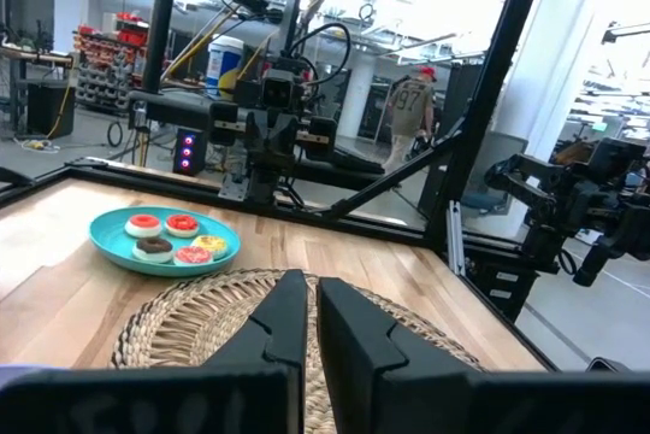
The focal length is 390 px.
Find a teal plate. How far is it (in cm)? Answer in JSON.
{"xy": [106, 228], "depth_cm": 44.0}
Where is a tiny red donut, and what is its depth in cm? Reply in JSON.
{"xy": [182, 222], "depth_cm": 47.4}
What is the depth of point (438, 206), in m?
0.731
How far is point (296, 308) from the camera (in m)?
0.080
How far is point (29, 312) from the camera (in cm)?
30.6
